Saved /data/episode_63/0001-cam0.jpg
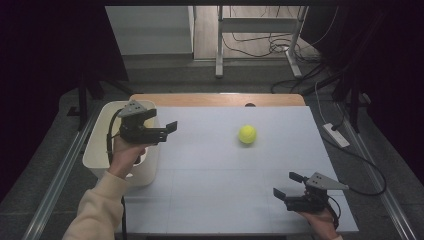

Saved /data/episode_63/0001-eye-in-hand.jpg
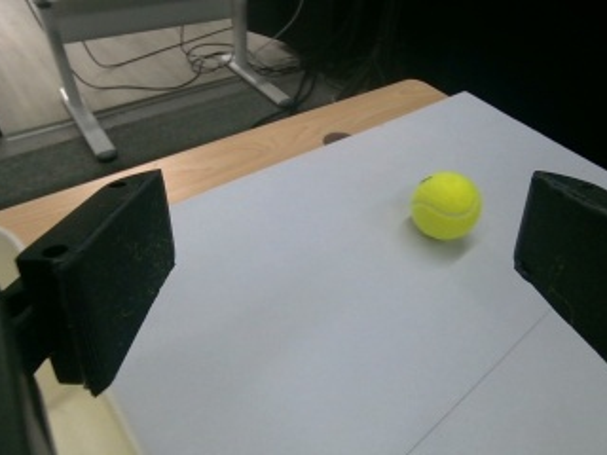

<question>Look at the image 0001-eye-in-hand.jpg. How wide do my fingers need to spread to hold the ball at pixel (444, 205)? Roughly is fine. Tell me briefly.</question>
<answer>62 mm</answer>
